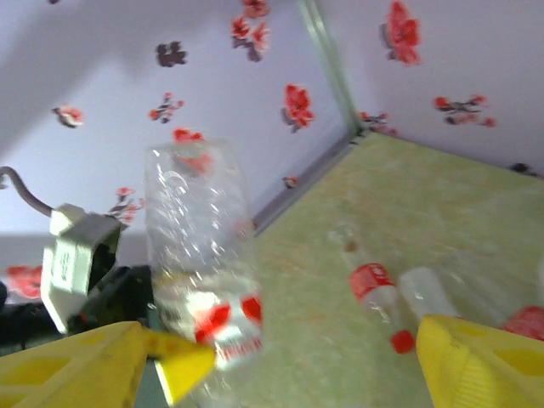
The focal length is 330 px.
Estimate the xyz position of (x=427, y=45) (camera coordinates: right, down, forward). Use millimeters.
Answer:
(262, -271, 559)

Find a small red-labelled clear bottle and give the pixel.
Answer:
(371, 285)

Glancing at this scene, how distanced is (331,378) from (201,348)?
1.126ft

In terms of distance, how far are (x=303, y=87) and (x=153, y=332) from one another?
0.685 m

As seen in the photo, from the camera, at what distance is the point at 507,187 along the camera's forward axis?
55.9 centimetres

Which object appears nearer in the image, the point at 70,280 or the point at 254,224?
the point at 70,280

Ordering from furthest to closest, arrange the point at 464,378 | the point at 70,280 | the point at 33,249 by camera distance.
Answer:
1. the point at 33,249
2. the point at 70,280
3. the point at 464,378

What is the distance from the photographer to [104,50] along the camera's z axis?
56.0 centimetres

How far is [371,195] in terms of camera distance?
2.260ft

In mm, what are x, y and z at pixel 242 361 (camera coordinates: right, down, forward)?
(-22, 110, 230)

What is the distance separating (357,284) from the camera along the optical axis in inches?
20.04

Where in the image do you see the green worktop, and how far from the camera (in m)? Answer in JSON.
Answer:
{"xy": [476, 221], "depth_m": 0.544}

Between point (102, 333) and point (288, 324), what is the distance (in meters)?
0.533

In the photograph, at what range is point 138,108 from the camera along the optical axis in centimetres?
62.3

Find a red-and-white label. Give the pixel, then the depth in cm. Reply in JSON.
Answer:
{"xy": [229, 328], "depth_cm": 22.4}

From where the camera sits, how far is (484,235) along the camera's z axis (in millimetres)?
523

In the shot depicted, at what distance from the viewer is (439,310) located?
436 millimetres

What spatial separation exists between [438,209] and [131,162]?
58.8cm

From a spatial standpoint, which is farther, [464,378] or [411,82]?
[411,82]

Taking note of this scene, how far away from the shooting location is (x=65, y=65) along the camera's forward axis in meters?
0.541
